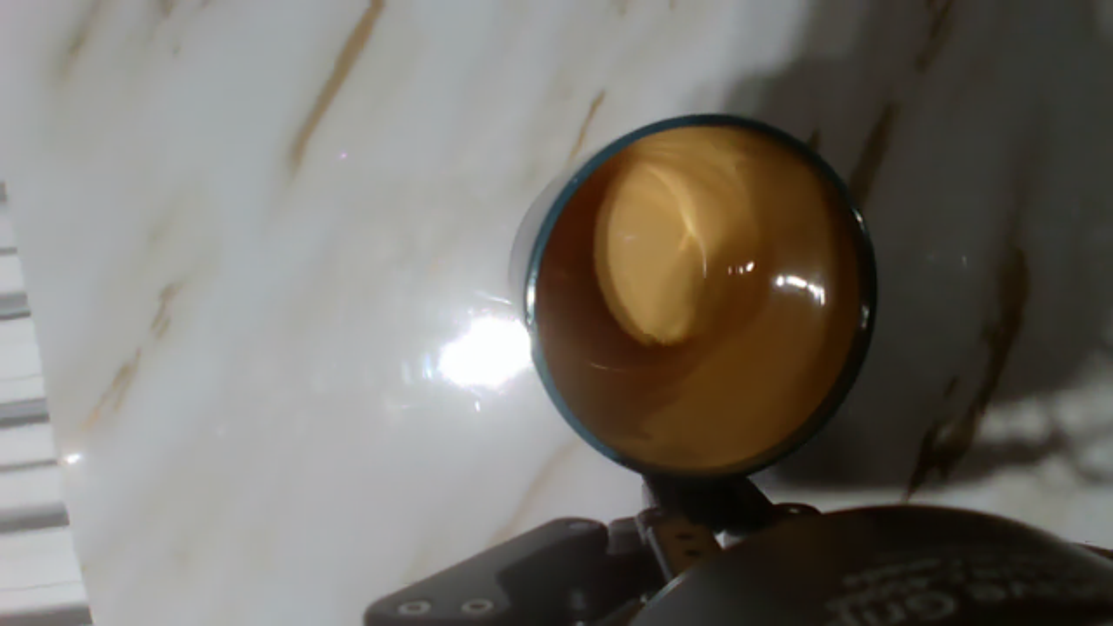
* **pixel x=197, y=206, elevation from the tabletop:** 0.0 inches
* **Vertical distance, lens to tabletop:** 12.2 inches
